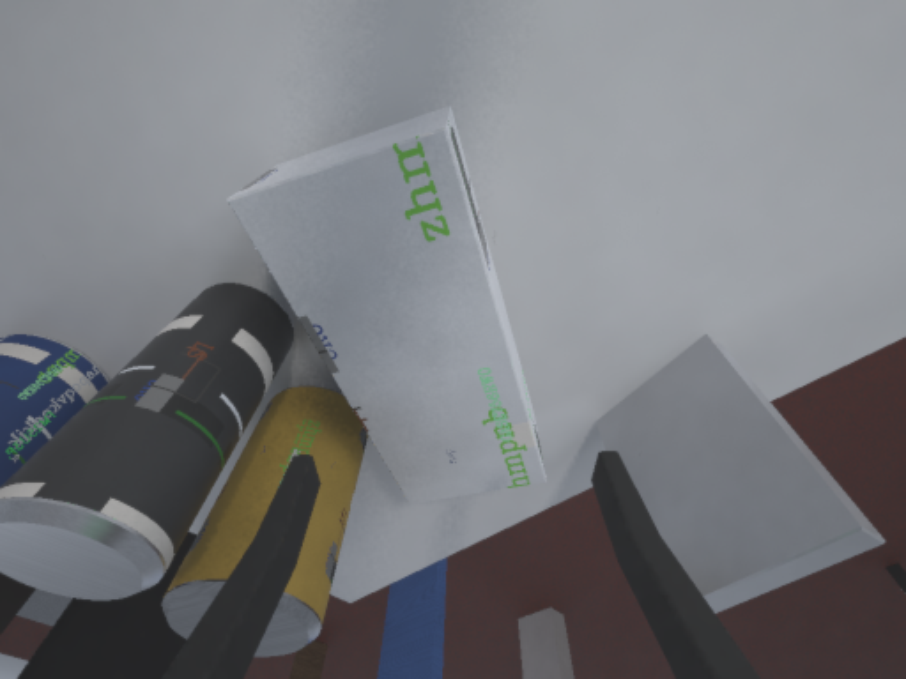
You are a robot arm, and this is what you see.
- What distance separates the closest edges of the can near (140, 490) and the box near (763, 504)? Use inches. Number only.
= 8
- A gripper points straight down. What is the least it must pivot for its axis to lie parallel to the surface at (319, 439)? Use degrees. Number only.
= 0
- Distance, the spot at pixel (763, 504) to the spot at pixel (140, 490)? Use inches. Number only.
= 9
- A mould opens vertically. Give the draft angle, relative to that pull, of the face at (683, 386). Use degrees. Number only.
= 0
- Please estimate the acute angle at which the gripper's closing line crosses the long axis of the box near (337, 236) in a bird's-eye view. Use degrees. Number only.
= 74
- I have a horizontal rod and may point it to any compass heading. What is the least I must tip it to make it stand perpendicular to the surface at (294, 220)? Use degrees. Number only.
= 90
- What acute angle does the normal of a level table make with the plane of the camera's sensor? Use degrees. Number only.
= 55
